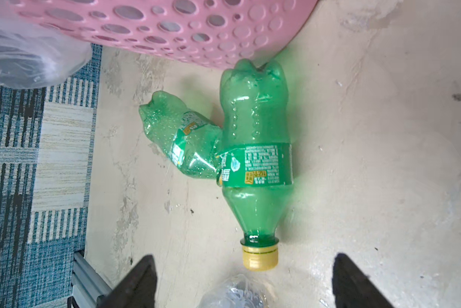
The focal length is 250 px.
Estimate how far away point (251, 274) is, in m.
0.26
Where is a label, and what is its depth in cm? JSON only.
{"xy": [254, 165], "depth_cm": 19.4}
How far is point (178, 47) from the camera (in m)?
0.20
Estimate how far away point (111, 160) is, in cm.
54.9
